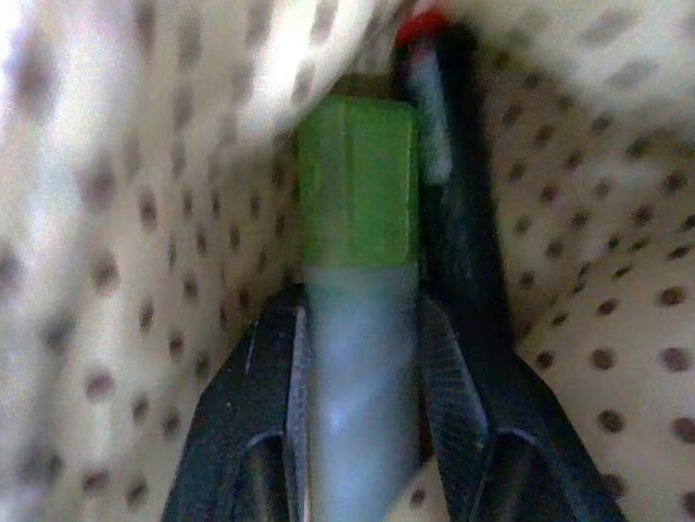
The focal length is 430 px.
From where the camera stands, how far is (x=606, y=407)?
0.228 feet

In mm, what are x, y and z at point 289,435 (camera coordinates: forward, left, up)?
(61, 7, -25)

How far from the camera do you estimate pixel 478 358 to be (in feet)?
0.225

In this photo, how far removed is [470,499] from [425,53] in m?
0.086

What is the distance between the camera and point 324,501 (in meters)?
0.092

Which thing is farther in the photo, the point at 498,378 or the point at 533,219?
the point at 533,219

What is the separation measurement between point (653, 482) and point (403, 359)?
0.149ft

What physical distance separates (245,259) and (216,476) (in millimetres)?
45

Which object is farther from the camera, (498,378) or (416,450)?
(416,450)

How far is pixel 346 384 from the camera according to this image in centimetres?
9.0

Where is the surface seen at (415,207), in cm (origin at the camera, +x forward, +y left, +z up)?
(9.0, -1.5, 1.1)

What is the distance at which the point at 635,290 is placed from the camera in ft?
0.250

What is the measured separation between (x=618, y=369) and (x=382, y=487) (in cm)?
5.2

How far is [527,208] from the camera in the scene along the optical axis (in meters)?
0.098

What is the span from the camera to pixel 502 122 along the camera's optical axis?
0.098 m

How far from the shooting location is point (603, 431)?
6.9 centimetres

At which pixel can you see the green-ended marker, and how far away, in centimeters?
(359, 184), 8.4 centimeters
